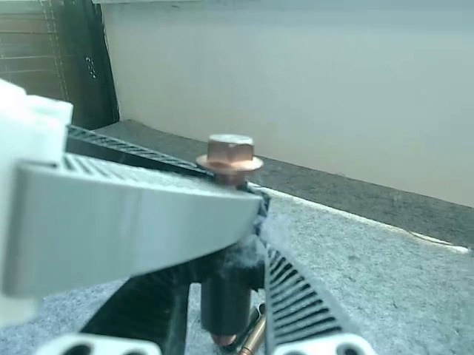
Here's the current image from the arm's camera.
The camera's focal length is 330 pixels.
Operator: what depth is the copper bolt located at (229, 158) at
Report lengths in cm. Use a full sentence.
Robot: The copper bolt located at (229, 158) appears at a camera distance of 10.0 cm.
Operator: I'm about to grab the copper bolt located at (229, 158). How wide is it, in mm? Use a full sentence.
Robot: To grasp the copper bolt located at (229, 158), the gripper must open about 16 mm.
